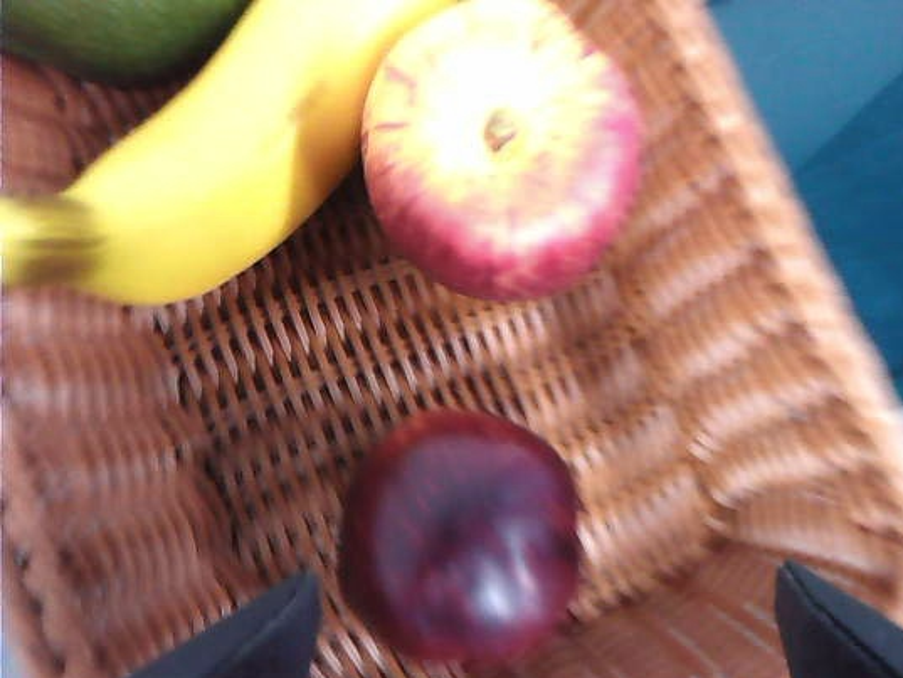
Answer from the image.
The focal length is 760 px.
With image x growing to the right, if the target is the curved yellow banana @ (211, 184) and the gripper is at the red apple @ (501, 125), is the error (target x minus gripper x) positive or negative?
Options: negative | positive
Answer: negative
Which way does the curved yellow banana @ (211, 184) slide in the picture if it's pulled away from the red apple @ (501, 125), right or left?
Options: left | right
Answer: left
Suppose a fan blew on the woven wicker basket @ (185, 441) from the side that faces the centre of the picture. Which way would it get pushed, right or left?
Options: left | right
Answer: left
